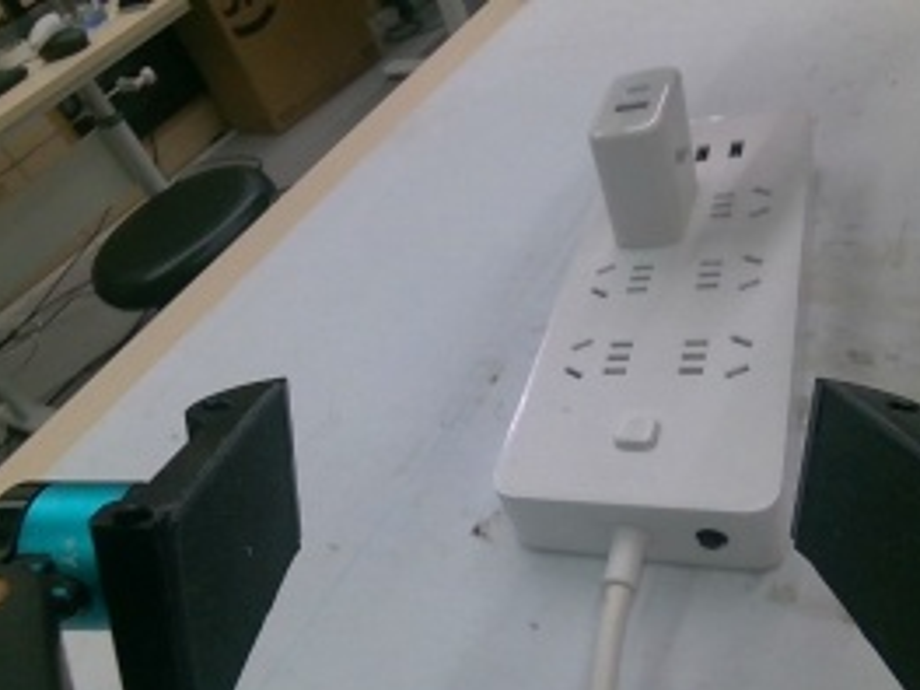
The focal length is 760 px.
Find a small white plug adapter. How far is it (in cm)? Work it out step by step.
Location: (641, 124)
Edge pixels: (630, 76), (658, 245)
Size in the image = sqrt((658 - 630)**2 + (245 - 76)**2) = 171 px
True size ~ 6.3 cm
Depth = focal length * true size / size in the image = 760 * 6.3 / 171 = 28.0 cm
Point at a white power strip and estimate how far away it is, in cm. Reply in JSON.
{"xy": [645, 446], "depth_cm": 22.9}
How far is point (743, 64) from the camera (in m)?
0.428
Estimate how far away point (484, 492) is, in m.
0.279
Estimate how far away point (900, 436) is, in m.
0.087
